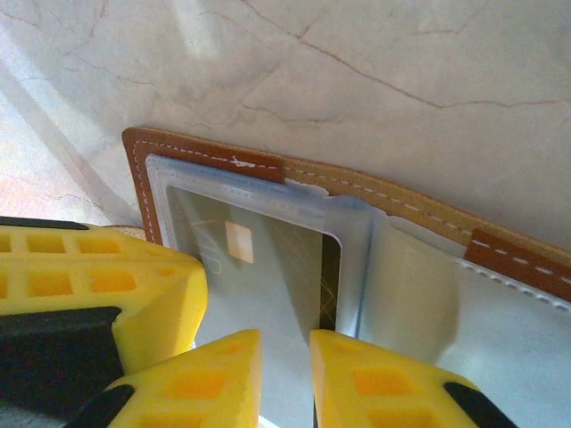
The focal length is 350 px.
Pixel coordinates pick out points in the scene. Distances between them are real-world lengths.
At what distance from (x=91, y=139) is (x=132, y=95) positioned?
0.114 ft

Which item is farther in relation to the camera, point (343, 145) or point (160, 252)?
point (160, 252)

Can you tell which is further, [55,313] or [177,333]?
[177,333]

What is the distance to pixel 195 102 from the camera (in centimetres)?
9.2

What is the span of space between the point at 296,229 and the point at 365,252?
0.051 feet

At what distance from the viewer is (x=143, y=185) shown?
0.115 meters

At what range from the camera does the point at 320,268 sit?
0.259ft

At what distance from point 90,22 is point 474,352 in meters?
0.128

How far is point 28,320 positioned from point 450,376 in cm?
7.6

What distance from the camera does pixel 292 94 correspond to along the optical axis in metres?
0.076

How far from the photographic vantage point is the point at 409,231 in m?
0.069

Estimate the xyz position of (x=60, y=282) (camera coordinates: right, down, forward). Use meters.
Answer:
(-0.049, 0.015, 0.077)

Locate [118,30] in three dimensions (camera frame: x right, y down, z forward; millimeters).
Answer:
(-45, -50, 95)

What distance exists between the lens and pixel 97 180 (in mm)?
138

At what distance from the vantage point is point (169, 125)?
4.00 inches

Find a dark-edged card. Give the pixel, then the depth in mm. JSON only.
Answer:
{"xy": [268, 258], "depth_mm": 87}

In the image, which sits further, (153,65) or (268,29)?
(153,65)

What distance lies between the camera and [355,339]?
0.266ft
